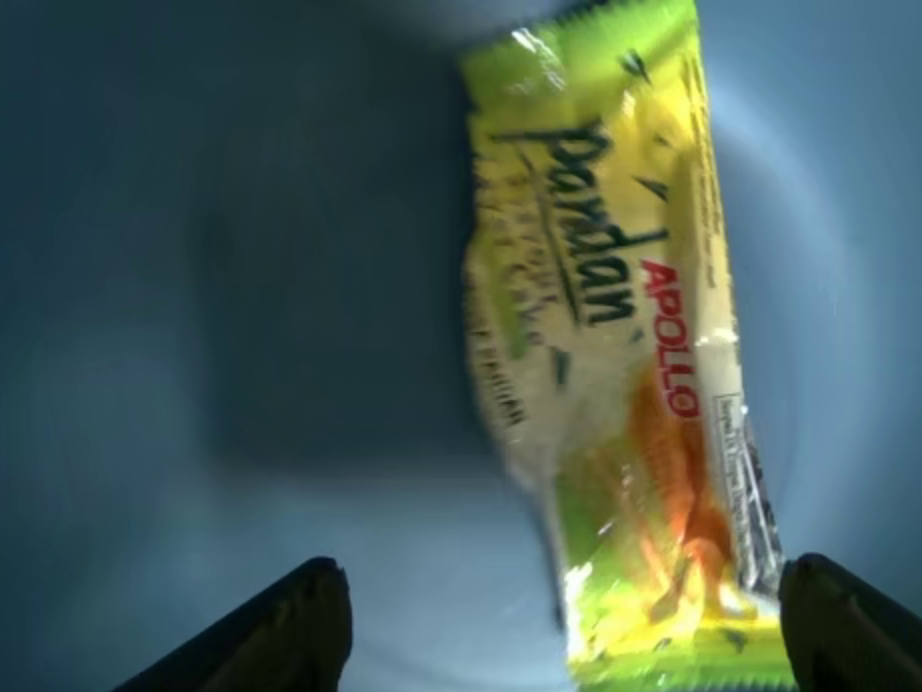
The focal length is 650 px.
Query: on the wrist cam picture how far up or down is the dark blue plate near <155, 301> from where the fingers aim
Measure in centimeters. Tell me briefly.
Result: That's 3.2 centimeters up, gripper frame.
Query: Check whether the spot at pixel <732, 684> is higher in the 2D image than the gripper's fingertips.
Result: Nope.
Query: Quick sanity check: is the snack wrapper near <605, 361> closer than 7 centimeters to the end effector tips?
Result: yep
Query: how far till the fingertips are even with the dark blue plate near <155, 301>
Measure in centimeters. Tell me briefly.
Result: The dark blue plate near <155, 301>: 3.6 centimeters.
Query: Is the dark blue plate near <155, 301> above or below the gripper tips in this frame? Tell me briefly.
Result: In the frame, the dark blue plate near <155, 301> is above the gripper tips.
